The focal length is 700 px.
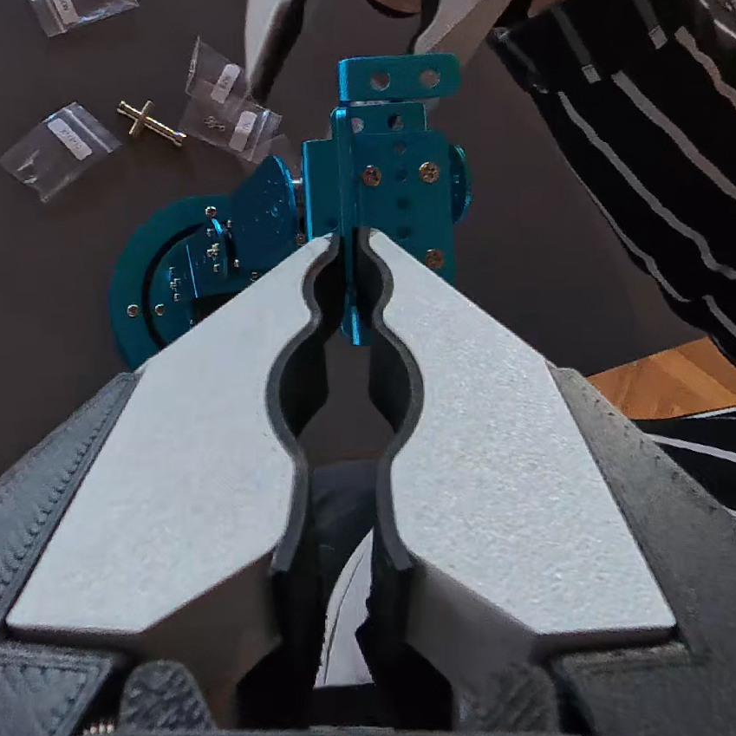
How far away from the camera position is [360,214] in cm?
16.3

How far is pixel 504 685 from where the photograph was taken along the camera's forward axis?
63 millimetres

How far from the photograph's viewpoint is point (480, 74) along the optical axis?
0.553m

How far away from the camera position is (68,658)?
0.065 m

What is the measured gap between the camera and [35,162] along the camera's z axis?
41.9cm
